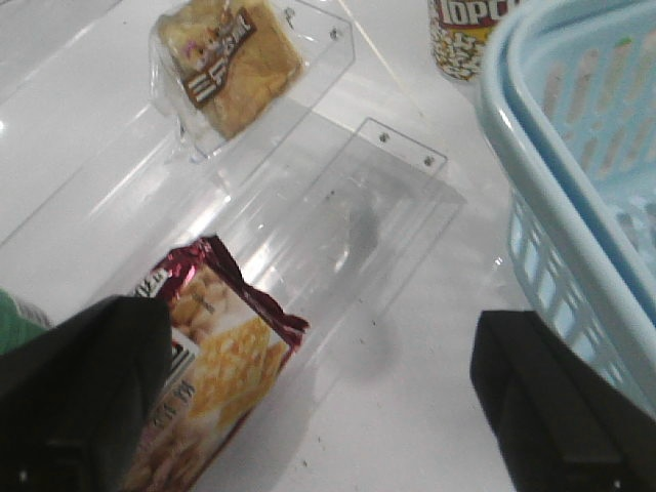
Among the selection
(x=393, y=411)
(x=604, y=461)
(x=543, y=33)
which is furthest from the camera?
(x=393, y=411)

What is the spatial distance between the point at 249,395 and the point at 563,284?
0.669ft

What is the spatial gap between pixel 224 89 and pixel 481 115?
149 millimetres

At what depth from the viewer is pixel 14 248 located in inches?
17.94

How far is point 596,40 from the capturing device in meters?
0.26

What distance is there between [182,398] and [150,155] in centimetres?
27.2

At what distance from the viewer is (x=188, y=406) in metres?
0.29

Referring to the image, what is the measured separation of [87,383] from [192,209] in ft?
1.24

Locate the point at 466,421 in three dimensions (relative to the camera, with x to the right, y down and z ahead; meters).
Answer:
(0.090, 0.130, 0.331)

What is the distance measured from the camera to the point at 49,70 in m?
0.57

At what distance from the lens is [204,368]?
0.29 m

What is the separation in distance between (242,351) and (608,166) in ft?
0.92

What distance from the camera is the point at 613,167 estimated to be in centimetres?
35.8

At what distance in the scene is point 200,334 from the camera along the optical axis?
283 millimetres

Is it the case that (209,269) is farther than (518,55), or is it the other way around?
(209,269)

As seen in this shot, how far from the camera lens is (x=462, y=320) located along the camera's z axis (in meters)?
0.36

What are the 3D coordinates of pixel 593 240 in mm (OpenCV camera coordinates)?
(95, 6, 182)

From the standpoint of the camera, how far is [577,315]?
0.896 ft

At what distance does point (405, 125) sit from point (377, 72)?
72 mm

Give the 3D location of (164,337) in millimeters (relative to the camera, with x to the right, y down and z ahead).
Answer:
(-33, 23, 100)

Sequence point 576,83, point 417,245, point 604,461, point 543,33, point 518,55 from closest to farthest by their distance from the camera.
point 604,461 < point 518,55 < point 543,33 < point 576,83 < point 417,245

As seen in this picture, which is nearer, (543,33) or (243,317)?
(543,33)

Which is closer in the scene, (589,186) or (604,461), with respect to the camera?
(604,461)
